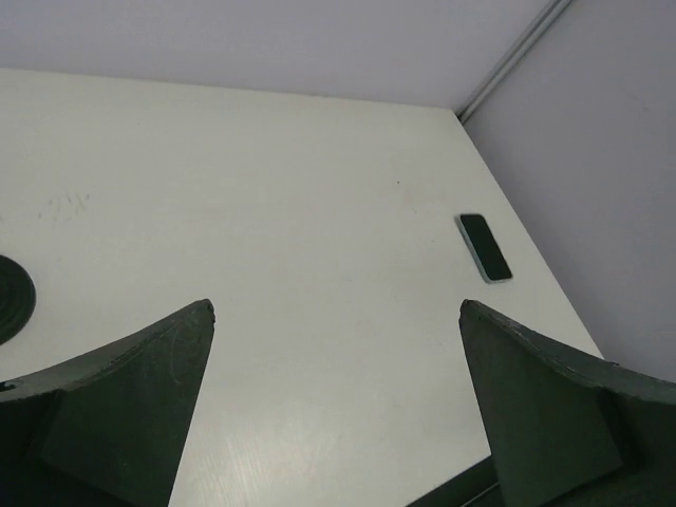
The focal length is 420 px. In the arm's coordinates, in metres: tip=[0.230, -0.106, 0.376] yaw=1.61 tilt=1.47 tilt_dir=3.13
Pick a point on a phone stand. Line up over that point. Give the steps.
Phone stand: pixel (11, 296)
Spot straight below the gripper: (187, 449)
Gap right in the image ~ -0.200 m
Gap up in the image ~ 0.128 m
Image right, in the arm's axes = (cos(yaw), sin(yaw)) = (cos(1.61), sin(1.61)) = (-0.039, 0.999)
Image up, in the arm's axes = (-sin(yaw), cos(yaw)) = (-0.999, -0.039)
Move = gap right * image right + gap up * image up = -0.200 * (-0.039, 0.999) + 0.128 * (-0.999, -0.039) = (-0.120, -0.205) m
New position = tip + move = (0.230, -0.106) + (-0.120, -0.205) = (0.110, -0.311) m
Distance to move = sqrt((-0.120)**2 + (-0.205)**2) = 0.238 m
Already lined up (within 0.02 m)? 0.238 >= 0.02, so no
